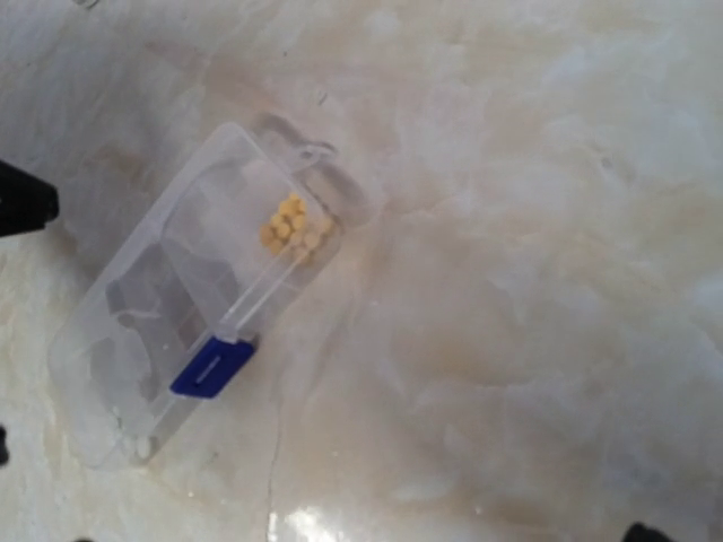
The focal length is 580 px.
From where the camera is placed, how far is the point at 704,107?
141mm

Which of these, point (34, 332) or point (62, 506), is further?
point (34, 332)

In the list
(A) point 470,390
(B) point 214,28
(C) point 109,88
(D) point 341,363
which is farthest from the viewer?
(C) point 109,88

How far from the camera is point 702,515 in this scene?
115mm

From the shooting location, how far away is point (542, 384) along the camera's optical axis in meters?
0.14

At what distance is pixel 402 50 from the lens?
200 millimetres

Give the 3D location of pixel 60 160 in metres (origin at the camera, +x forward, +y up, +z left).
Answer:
(0.307, 0.064, 0.170)

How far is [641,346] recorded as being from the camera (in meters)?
0.13

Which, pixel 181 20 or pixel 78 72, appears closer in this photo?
pixel 181 20

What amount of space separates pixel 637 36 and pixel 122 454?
235 millimetres

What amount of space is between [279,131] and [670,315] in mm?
153

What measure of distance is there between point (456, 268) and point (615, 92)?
7.0 cm

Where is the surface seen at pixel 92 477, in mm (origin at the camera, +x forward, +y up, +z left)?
(219, -85, 109)

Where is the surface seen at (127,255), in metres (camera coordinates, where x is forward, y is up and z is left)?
(0.246, 0.007, 0.102)

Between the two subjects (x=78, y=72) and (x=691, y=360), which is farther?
(x=78, y=72)

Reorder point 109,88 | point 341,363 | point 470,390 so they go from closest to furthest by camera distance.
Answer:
point 470,390 < point 341,363 < point 109,88

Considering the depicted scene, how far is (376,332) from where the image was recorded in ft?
0.57

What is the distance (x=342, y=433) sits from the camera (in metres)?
0.17

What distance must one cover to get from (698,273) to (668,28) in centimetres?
7.6

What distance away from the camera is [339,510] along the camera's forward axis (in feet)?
0.53

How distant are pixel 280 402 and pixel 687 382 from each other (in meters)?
0.12

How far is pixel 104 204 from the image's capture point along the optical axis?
26.8 cm

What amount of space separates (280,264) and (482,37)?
4.10 inches
